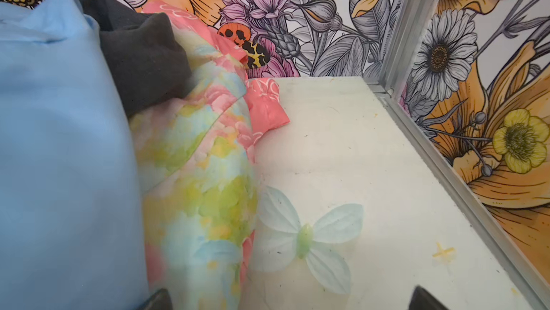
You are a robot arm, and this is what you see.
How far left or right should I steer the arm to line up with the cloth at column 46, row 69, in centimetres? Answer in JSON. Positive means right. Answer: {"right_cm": -11.0}
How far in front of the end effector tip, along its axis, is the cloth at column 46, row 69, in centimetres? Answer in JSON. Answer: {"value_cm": 5.6}
